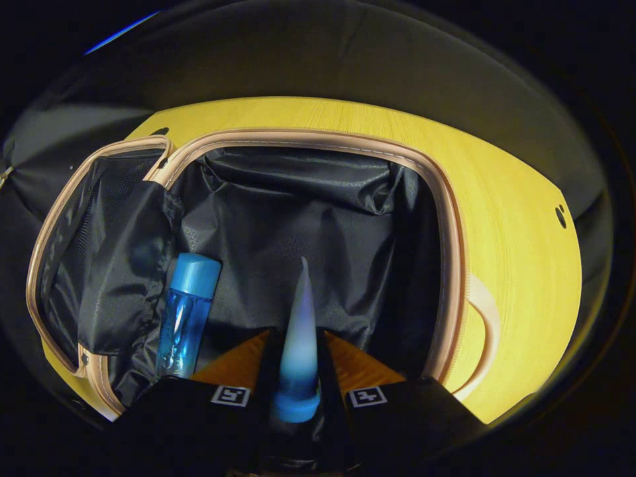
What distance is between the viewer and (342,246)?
0.591ft

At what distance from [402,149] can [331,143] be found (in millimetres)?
55

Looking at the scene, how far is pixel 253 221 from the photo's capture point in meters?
0.189

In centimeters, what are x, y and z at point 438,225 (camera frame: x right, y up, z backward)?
(8.3, 1.0, -12.8)

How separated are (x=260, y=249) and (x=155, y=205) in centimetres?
10.2

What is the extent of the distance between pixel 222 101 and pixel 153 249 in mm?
390

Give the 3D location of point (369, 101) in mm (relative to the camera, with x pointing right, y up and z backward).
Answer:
(104, 286, -306)

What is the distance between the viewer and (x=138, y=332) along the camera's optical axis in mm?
114

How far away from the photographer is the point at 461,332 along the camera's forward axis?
0.277 ft

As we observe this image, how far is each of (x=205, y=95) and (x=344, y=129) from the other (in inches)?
11.98

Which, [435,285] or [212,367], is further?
[435,285]

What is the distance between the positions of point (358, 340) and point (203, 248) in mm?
162

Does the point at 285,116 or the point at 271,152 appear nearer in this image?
the point at 271,152

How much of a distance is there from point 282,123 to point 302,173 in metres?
0.181

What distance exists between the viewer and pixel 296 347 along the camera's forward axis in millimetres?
105

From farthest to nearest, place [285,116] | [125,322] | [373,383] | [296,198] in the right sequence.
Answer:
[285,116] > [296,198] > [125,322] > [373,383]

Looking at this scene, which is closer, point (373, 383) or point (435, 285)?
point (373, 383)

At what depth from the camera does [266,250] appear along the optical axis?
17.8cm

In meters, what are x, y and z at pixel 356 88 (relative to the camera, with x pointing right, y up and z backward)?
(0.076, 0.292, -0.274)

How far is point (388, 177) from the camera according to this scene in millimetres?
161

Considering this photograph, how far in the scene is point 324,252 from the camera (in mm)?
178

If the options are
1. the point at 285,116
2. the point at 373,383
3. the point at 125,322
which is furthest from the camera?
the point at 285,116

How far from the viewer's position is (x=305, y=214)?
191 millimetres
